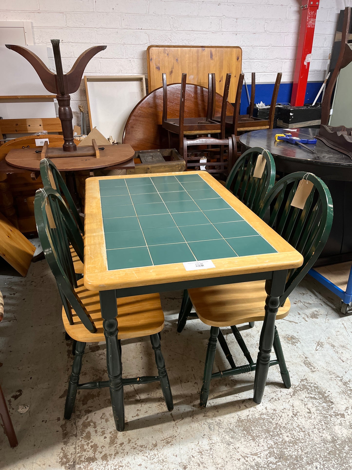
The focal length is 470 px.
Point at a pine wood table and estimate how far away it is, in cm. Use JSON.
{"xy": [173, 245], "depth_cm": 174.1}
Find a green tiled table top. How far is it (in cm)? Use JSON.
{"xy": [172, 222], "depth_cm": 191.8}
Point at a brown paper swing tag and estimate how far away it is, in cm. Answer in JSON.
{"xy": [301, 193], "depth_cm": 191.5}
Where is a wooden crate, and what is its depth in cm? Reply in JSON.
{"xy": [157, 161], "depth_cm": 310.6}
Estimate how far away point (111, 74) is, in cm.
403.9
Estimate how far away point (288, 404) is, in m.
2.066
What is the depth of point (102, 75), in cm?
401.5
